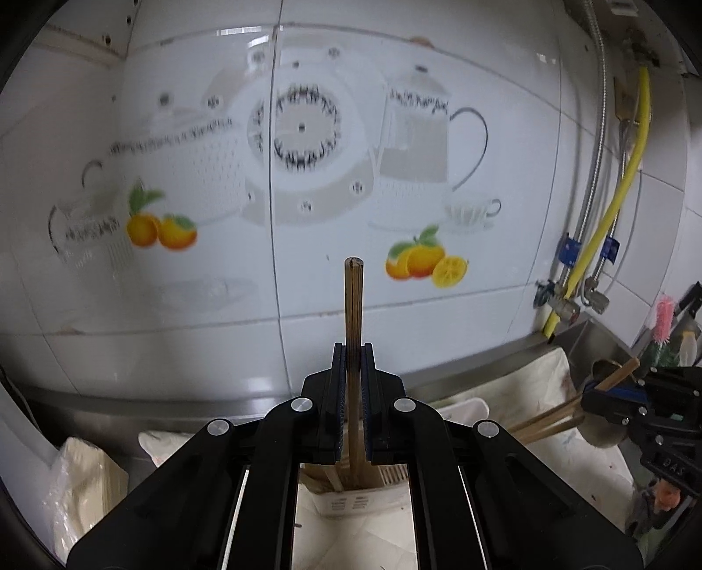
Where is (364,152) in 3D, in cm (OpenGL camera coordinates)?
(0.8, 10.1, -19.1)

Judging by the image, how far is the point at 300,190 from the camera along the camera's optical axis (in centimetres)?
19.3

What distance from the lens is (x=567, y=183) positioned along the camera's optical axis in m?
0.27

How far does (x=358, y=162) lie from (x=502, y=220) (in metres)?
0.18

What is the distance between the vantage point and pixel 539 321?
0.40 metres

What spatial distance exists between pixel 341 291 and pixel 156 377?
232mm

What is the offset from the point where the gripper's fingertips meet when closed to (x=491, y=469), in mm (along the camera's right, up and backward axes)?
(33, -10, 83)

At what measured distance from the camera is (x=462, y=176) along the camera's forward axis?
0.736 ft

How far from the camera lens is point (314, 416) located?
3.04 inches

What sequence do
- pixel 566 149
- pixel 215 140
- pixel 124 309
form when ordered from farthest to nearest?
1. pixel 566 149
2. pixel 124 309
3. pixel 215 140

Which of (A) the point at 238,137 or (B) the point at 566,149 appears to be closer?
(A) the point at 238,137

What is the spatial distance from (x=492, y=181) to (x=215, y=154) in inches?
9.93

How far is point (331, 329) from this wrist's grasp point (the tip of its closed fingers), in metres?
0.14

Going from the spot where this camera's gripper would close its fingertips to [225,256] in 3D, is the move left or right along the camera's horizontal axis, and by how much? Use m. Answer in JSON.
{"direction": "left", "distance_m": 0.103}

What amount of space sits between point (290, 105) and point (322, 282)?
14.8 cm

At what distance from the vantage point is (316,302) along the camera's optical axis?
0.24 metres

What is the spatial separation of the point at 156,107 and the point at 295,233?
6.11 inches

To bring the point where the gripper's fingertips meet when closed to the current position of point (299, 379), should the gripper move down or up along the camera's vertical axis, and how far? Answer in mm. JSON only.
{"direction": "down", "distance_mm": 73}

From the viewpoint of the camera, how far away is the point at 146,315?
19.7 cm

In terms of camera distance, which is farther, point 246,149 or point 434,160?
point 434,160

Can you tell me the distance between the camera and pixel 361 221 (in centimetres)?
21.9

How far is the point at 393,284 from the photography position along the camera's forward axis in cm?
26.0

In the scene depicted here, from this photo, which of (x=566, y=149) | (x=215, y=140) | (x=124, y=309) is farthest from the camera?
(x=566, y=149)

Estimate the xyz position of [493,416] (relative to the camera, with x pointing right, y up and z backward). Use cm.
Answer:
(23.4, -22.4, -37.2)

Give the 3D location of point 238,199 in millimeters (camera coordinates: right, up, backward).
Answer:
(-86, 62, -181)

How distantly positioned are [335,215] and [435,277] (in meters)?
0.13
